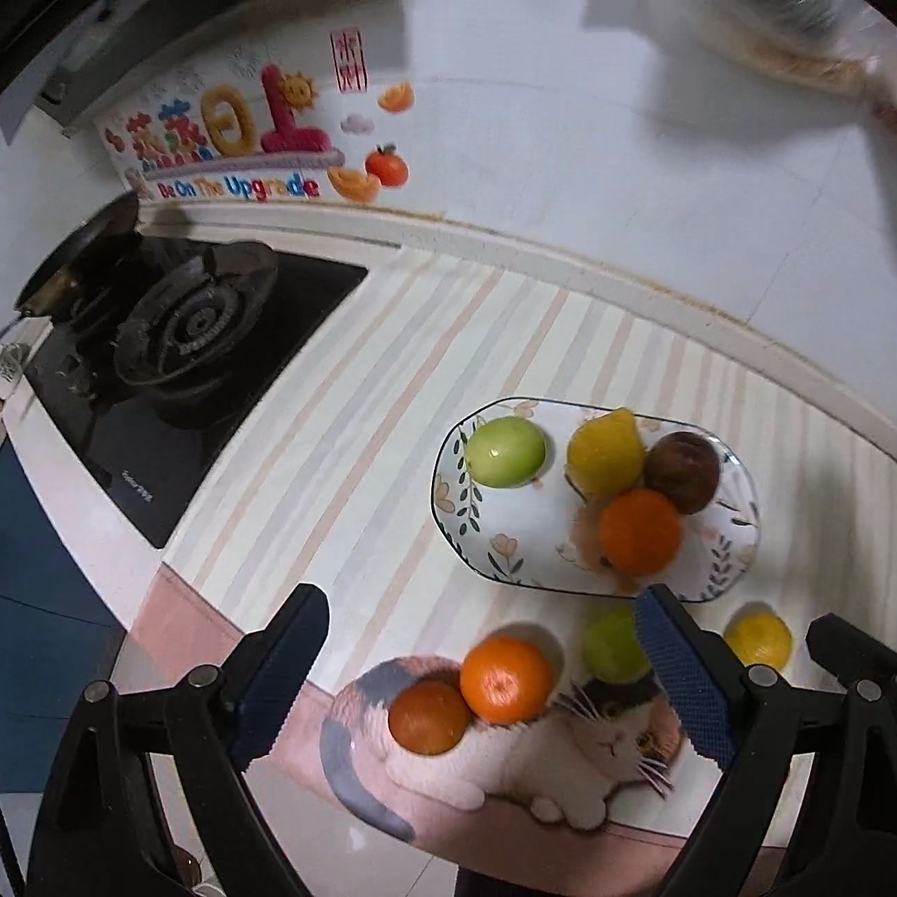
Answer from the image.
Query: After releasing the brown round fruit seen at (428, 714), which way in the camera image should the wrist move to get to the yellow fruit seen at (605, 456), left or right?
Result: right
Query: If you counted objects on each side of the photo's vertical midline, which side's count, right or left, would leave out the yellow fruit seen at (605, 456)?
Result: left
